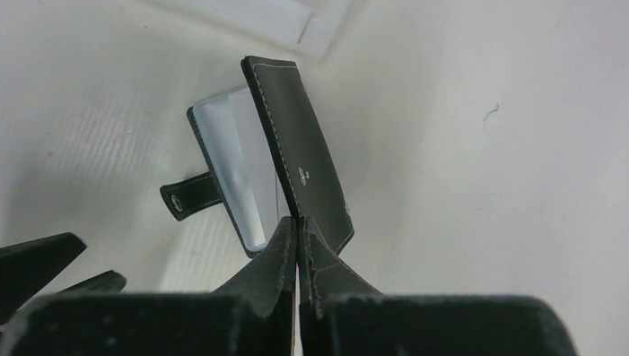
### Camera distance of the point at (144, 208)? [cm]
23.5

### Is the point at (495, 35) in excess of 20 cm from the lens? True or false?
True.

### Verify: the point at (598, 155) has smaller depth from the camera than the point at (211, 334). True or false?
False.

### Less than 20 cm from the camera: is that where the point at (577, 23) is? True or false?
False.

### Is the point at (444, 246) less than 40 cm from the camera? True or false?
True.

